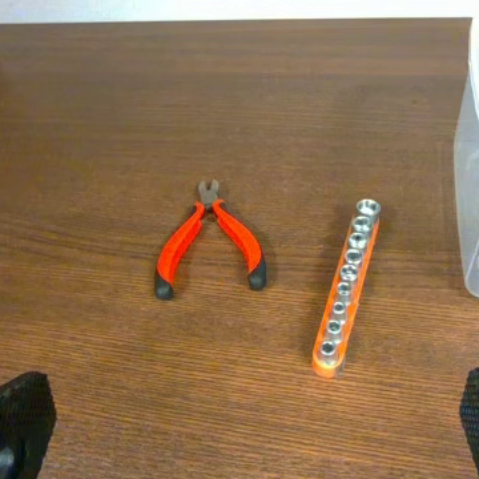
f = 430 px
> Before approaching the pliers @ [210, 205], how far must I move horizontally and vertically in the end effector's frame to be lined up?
37 millimetres to the left / 45 millimetres down
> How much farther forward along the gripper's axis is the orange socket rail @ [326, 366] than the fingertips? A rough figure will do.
about 104 millimetres
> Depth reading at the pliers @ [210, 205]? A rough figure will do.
about 321 millimetres
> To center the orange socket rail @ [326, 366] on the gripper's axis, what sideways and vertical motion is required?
35 millimetres to the right / 87 millimetres down
